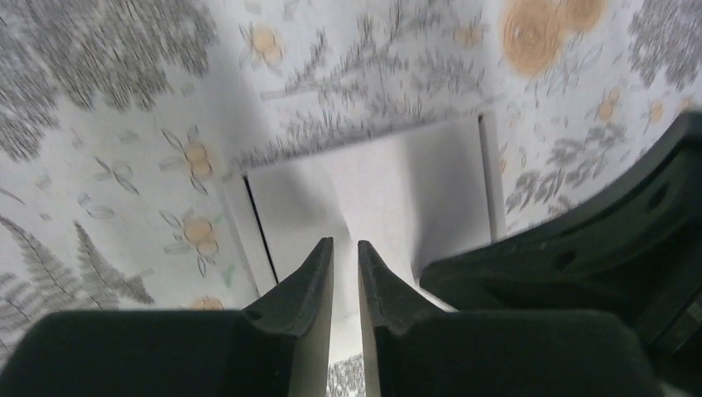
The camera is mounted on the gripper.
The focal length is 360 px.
Work out which of the point at (x=339, y=323) and the point at (x=660, y=98) is closer to the camera.

The point at (x=339, y=323)

camera to the point at (x=54, y=56) distance pls

About 14.2 centimeters

At what distance from the camera does the sheet near (x=396, y=177) appear?

About 17.2 centimeters

